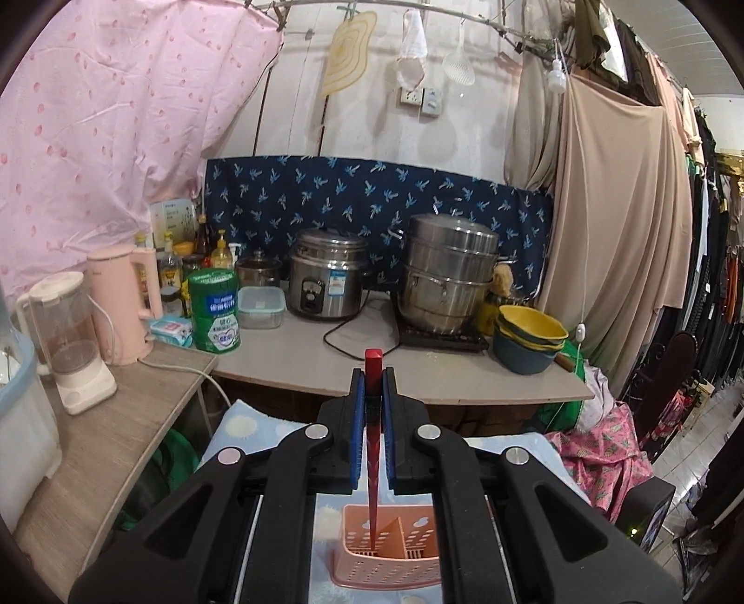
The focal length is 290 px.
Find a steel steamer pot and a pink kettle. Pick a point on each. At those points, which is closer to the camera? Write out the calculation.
Steel steamer pot: at (450, 252), depth ≈ 71.1 cm
Pink kettle: at (130, 315), depth ≈ 43.6 cm
Depths: 43.6 < 71.1
Answer: pink kettle
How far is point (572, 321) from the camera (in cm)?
105.6
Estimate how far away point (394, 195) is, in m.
1.001
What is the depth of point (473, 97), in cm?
96.0
